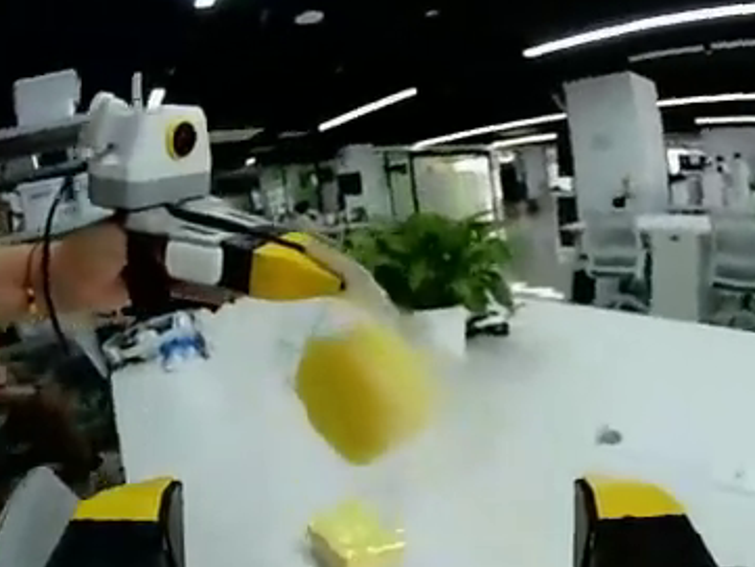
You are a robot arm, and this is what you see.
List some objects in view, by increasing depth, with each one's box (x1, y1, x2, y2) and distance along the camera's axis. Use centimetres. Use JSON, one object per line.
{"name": "green potted plant", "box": [347, 213, 514, 351], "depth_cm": 85.4}
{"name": "small dark object", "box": [466, 312, 510, 339], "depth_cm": 108.7}
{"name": "white chair", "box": [581, 209, 648, 312], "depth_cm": 322.4}

